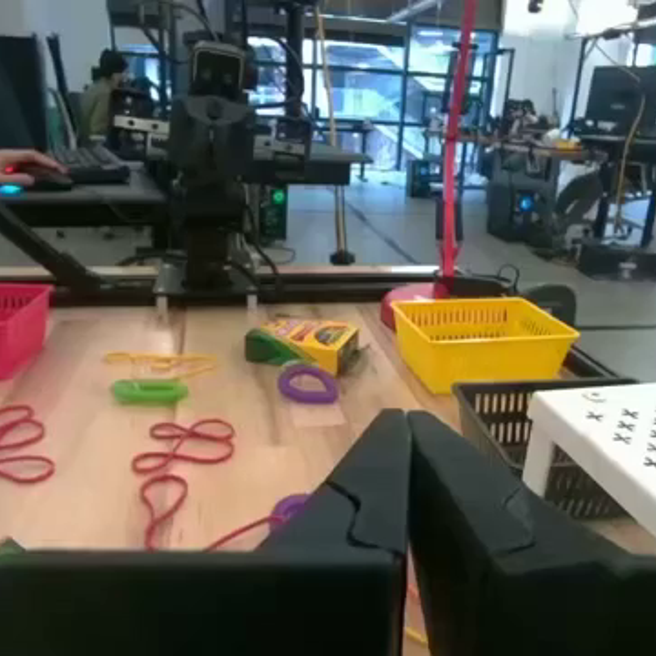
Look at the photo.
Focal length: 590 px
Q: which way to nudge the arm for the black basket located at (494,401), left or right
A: Right.
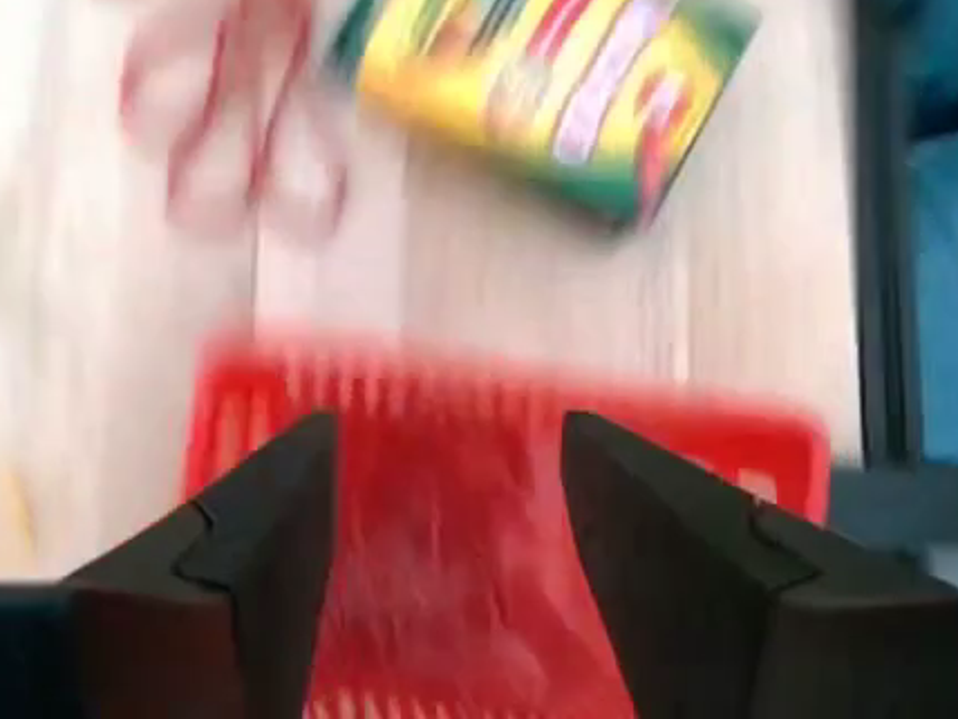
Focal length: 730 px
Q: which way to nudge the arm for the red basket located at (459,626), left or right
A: Right.
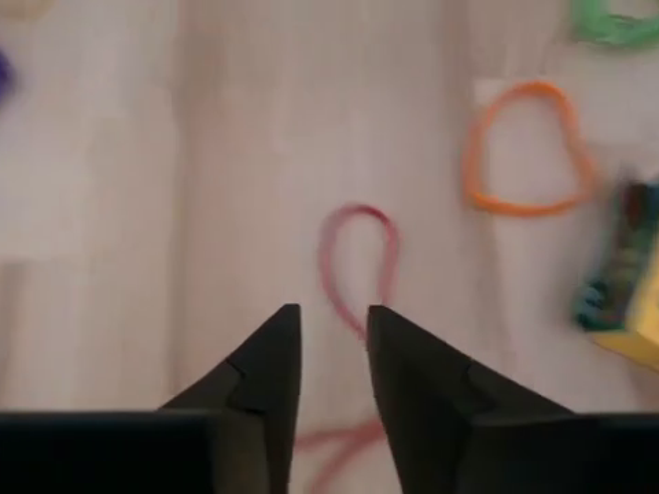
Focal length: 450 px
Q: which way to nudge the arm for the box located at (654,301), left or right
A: Right.
